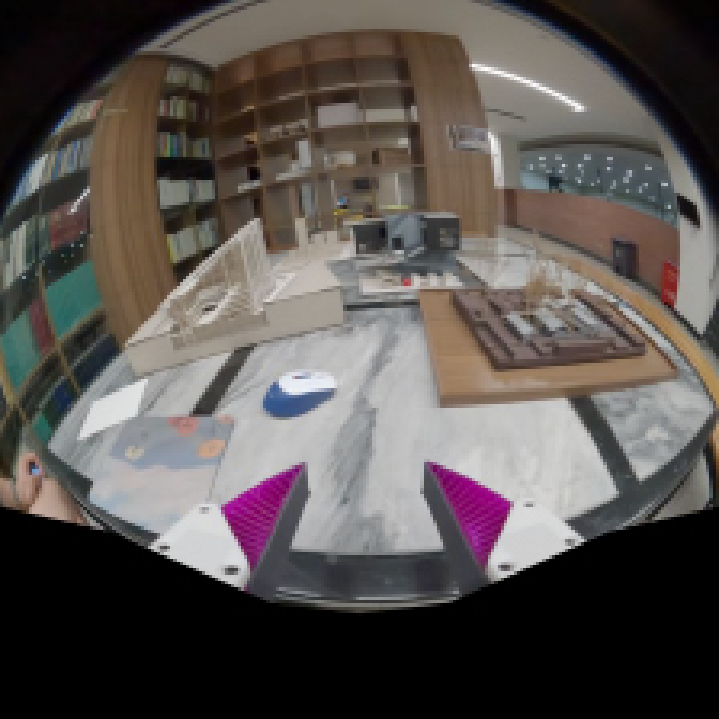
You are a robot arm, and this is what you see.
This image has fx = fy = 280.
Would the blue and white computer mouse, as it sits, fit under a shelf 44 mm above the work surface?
yes
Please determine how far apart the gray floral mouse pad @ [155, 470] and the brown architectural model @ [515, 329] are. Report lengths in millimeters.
618
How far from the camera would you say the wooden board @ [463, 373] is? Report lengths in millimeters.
404
